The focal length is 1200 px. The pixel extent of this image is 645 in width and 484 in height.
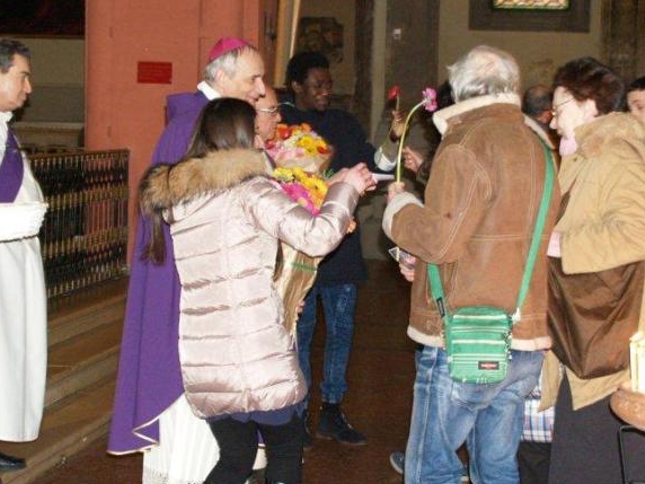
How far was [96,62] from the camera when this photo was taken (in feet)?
29.3

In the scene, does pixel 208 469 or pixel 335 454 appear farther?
pixel 335 454

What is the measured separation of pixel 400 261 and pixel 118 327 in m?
4.18

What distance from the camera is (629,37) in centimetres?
1634

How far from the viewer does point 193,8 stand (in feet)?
28.8

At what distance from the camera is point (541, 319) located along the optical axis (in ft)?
12.1

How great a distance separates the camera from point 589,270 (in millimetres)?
3737

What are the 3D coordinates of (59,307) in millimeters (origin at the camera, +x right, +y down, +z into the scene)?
(-1632, 405, 7530)

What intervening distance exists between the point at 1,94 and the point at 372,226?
913 cm

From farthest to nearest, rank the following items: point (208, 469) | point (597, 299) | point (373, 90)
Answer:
point (373, 90), point (208, 469), point (597, 299)

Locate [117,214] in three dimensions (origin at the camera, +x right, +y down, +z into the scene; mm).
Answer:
(-1465, -195, 8668)

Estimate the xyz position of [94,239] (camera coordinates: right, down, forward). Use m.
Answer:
(-1.57, -0.02, 8.31)

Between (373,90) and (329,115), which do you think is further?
(373,90)

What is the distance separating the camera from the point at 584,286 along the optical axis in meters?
3.79

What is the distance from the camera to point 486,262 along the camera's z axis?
3553mm

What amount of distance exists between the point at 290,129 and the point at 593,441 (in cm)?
173

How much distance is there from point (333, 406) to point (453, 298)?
2761 mm

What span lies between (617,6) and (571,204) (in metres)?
13.2

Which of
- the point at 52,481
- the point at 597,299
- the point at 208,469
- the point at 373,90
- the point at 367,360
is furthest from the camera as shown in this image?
the point at 373,90

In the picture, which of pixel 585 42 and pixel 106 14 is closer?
pixel 106 14

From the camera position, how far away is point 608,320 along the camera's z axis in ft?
12.5

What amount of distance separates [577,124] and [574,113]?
1.6 inches

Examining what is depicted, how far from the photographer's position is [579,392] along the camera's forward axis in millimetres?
3903
